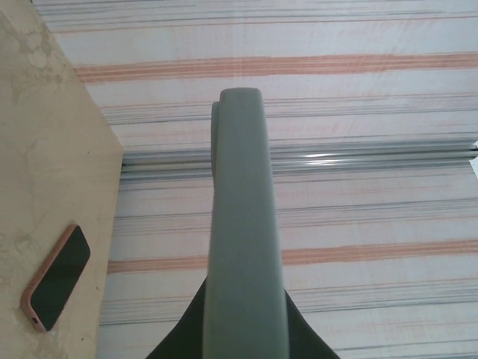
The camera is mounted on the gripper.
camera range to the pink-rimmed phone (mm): 384
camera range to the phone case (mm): 349
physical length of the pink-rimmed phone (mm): 147
